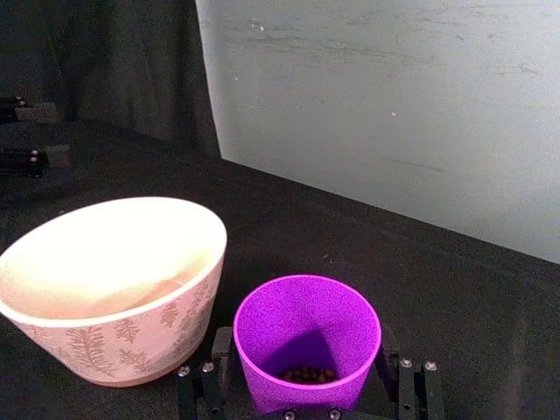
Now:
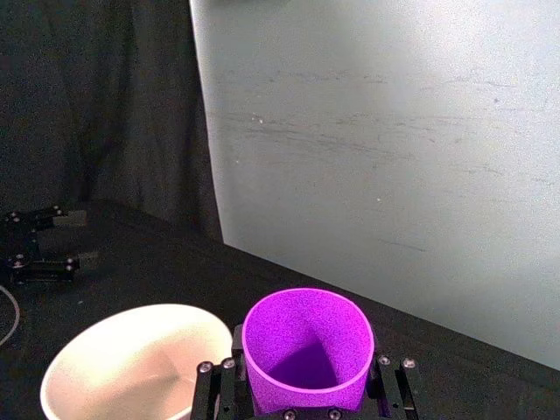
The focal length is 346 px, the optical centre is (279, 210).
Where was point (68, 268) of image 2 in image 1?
[33, 159]
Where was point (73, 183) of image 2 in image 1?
[56, 101]
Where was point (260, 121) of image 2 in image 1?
[261, 28]
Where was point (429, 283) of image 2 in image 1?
[444, 205]
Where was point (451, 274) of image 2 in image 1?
[470, 195]
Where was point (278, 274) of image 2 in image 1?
[281, 186]
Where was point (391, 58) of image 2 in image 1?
out of view
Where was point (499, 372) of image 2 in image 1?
[535, 279]
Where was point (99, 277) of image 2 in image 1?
[83, 191]
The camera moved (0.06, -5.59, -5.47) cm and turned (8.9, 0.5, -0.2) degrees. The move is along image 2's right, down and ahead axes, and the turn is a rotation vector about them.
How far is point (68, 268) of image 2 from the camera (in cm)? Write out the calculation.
Match in image 1: (33, 159)
Lens distortion: small
With the camera's turn undone = (33, 159) rotated by (-8.9, -0.5, 0.2) degrees = (31, 212)
Parallax in y = 212 - 268 = -56 px
Pixels from centre = 212 - 210 = 2 px
Depth = (focal length * move down - pixels from centre * move ahead) / parallax = (346 * (-5.59) - 2 * (-5.47)) / (-56) = (-1934.14 - (-10.94)) / (-56) = -1923.2 / (-56) = 34.3 cm
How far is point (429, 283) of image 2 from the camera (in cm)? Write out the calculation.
Match in image 1: (444, 205)
Lens distortion: small
With the camera's turn undone = (444, 205) rotated by (-8.9, -0.5, 0.2) degrees = (442, 260)
Parallax in y = 260 - 283 = -23 px
Pixels from centre = 260 - 210 = 50 px
Depth = (focal length * move down - pixels from centre * move ahead) / parallax = (346 * (-5.59) - 50 * (-5.47)) / (-23) = (-1934.14 - (-273.5)) / (-23) = -1660.64 / (-23) = 72.2 cm
